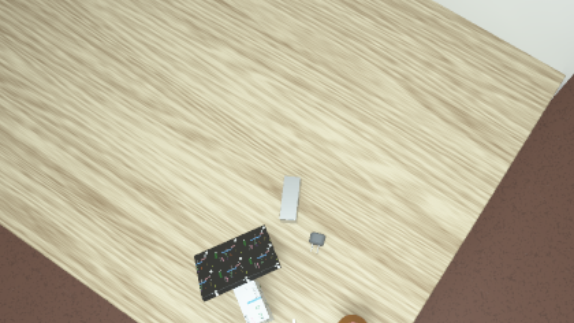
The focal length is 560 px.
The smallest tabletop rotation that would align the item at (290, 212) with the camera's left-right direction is 83 deg.
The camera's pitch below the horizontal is 71 deg.
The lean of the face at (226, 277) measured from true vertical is 50 deg.
